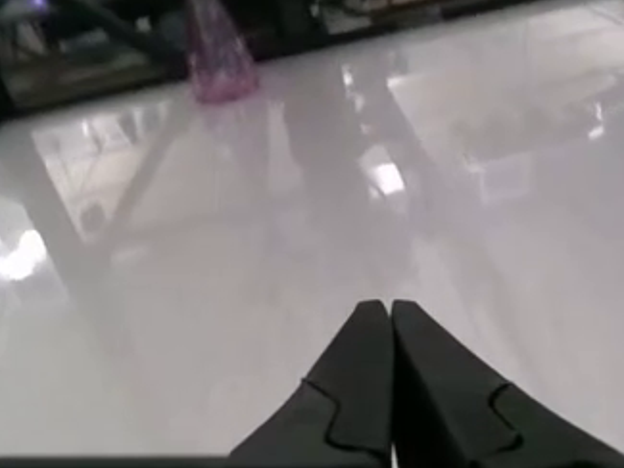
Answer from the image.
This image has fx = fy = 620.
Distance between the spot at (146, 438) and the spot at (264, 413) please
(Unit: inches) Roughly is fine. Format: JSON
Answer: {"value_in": 2}
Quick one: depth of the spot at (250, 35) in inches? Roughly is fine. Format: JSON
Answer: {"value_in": 28}
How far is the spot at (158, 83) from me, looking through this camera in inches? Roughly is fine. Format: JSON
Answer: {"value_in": 28}
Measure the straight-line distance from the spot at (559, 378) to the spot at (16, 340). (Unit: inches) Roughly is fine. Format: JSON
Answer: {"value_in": 12}
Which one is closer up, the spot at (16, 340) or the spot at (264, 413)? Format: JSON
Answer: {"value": "spot at (264, 413)"}
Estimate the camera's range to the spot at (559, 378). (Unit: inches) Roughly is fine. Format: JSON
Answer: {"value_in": 10}
